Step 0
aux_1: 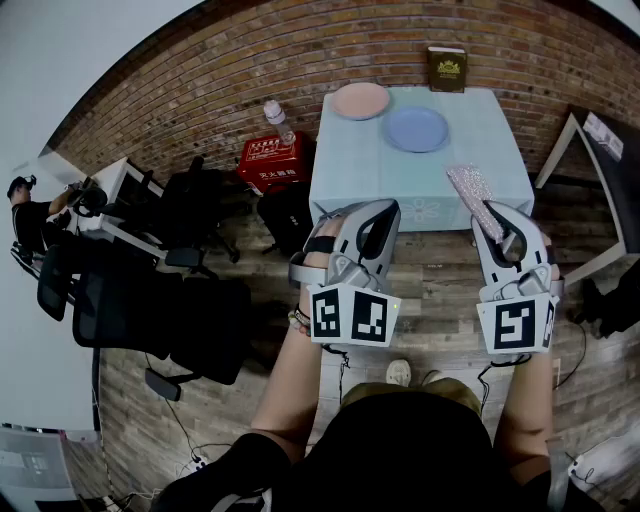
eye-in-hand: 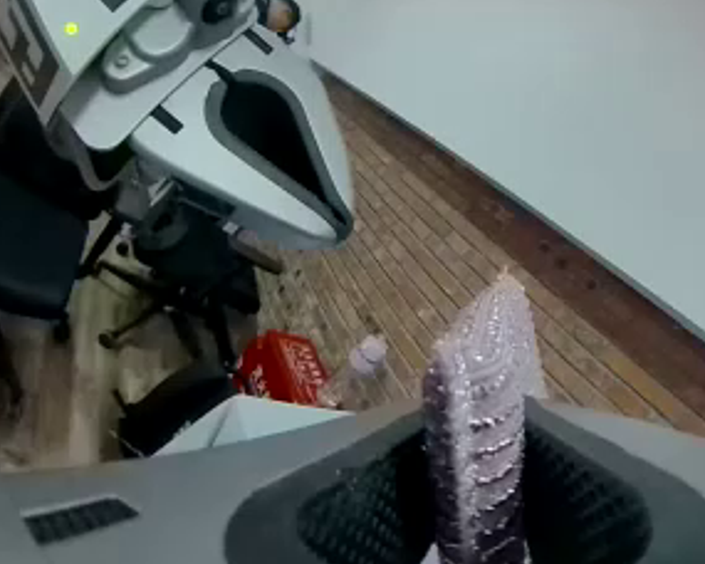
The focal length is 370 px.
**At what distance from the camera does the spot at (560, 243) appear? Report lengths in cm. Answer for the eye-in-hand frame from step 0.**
Its depth is about 104.0 centimeters.

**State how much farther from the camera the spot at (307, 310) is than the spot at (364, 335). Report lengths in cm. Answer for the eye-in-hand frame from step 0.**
Roughly 28.1 centimeters.

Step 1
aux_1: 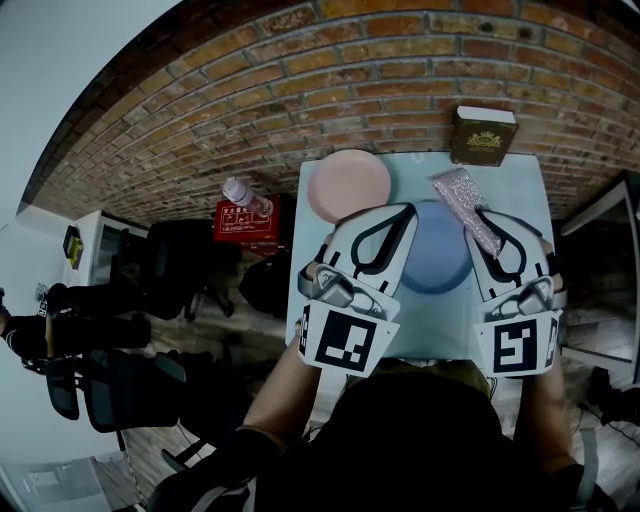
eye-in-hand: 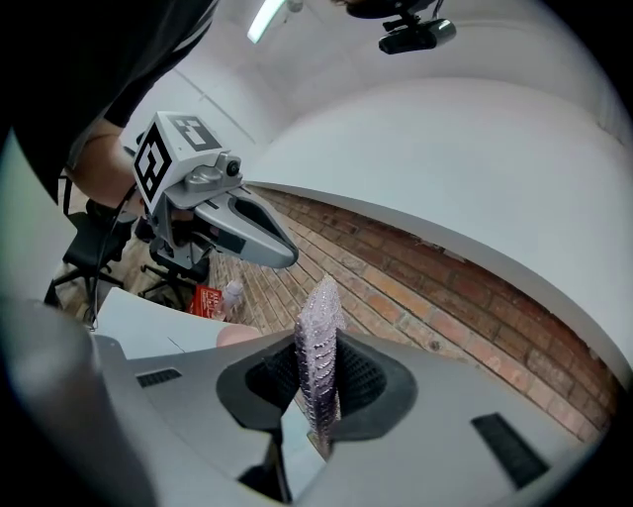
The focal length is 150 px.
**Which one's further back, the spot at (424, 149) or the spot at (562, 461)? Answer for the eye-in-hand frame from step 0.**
the spot at (424, 149)

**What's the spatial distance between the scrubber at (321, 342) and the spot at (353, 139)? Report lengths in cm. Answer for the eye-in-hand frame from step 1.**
~85.4 centimeters

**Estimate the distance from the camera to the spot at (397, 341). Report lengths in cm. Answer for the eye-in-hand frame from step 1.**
The camera is 35.6 centimeters from the spot at (397, 341).

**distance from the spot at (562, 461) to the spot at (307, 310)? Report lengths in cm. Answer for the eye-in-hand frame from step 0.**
Approximately 169.3 centimeters.

